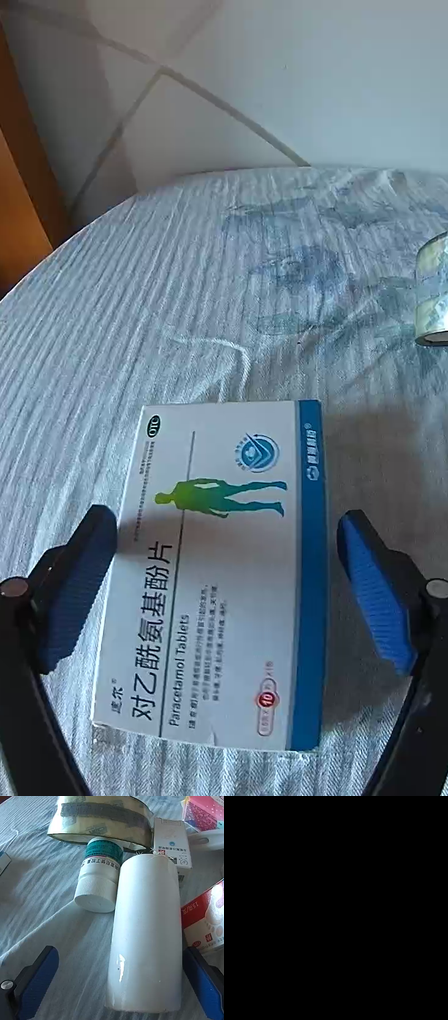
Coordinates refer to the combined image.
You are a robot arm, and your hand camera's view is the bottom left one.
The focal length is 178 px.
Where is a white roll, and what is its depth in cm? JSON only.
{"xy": [145, 929], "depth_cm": 9.7}
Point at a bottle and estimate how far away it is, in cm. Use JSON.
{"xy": [98, 877], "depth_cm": 12.8}
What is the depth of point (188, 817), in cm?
17.5
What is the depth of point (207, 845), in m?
0.149
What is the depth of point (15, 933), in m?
0.146
